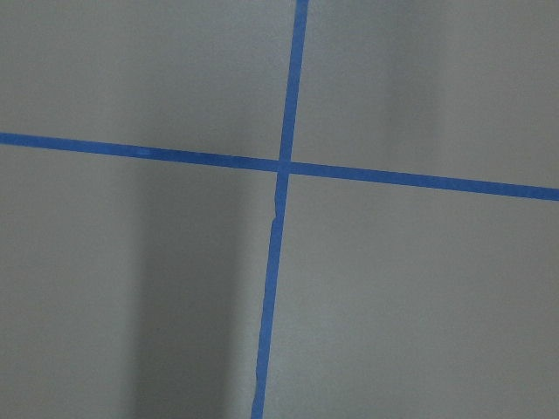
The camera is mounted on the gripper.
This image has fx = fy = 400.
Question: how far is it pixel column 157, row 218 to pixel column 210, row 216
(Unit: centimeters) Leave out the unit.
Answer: 4.6

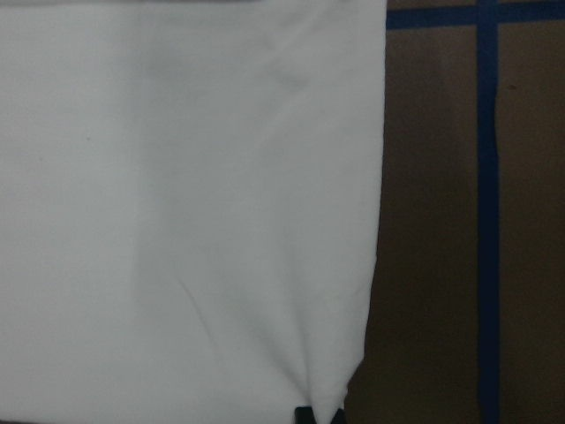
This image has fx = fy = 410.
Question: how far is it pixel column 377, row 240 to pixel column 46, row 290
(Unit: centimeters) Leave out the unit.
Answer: 17.7

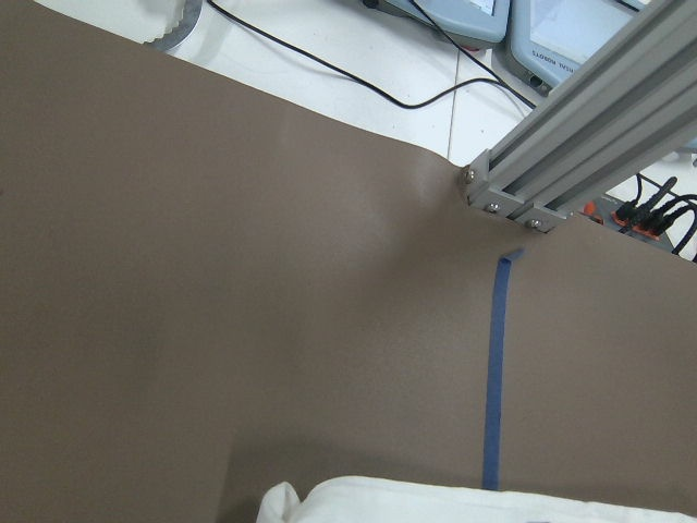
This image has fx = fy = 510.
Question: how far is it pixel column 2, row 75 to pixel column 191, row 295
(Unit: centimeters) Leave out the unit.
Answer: 15.2

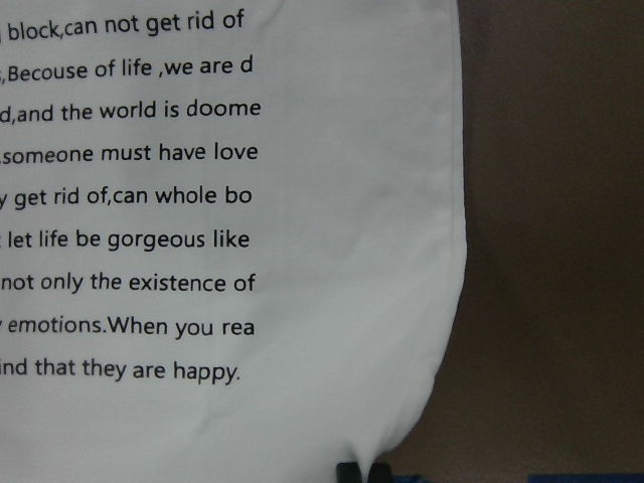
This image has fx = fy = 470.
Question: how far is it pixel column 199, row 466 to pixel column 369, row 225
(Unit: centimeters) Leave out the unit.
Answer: 14.6

